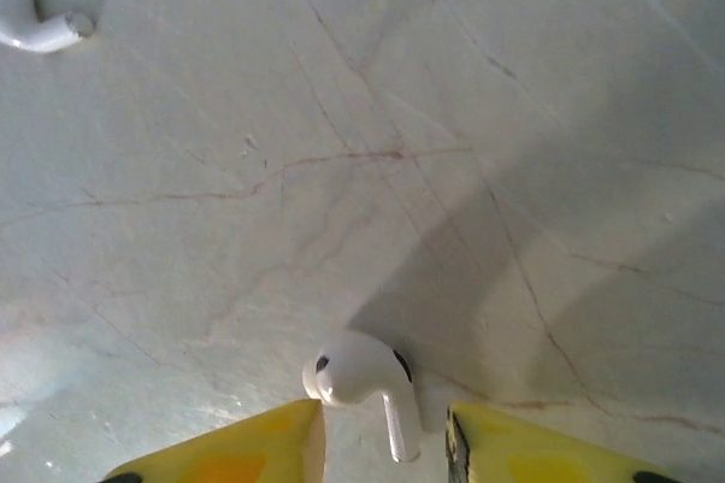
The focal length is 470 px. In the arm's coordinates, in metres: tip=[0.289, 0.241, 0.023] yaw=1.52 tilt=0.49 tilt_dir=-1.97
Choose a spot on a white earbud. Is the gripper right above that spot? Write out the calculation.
White earbud: pixel (355, 366)
Spot straight below the gripper: (404, 401)
Offset right in the picture ~ -0.007 m
Offset up in the picture ~ 0.010 m
Picture right, in the arm's axes = (cos(yaw), sin(yaw)) = (cos(1.52), sin(1.52)) = (0.051, 0.999)
Picture up, in the arm's axes = (-sin(yaw), cos(yaw)) = (-0.999, 0.051)
Move = offset right * picture right + offset up * picture up = -0.007 * (0.051, 0.999) + 0.010 * (-0.999, 0.051) = (-0.010, -0.006) m
New position = tip + move = (0.289, 0.241) + (-0.010, -0.006) = (0.279, 0.235) m
Length of the move = sqrt((-0.010)**2 + (-0.006)**2) = 0.012 m
Lined up (within 0.02 m)? 0.012 < 0.02, so yes
